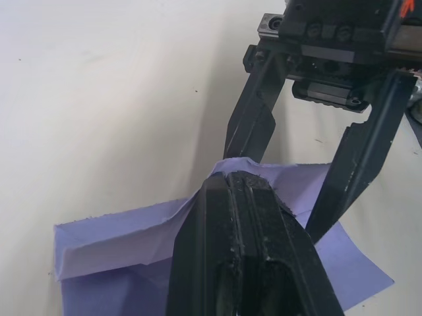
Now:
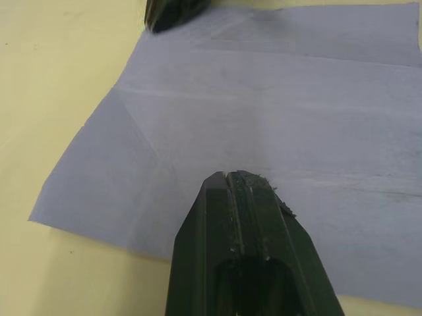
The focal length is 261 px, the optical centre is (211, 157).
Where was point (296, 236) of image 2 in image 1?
on the gripper
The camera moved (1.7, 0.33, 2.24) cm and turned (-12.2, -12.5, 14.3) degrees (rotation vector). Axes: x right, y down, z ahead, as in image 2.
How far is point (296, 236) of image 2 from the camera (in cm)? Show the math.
Match in image 1: it moves with the camera, so can't triangulate
Estimated depth: about 6.1 cm
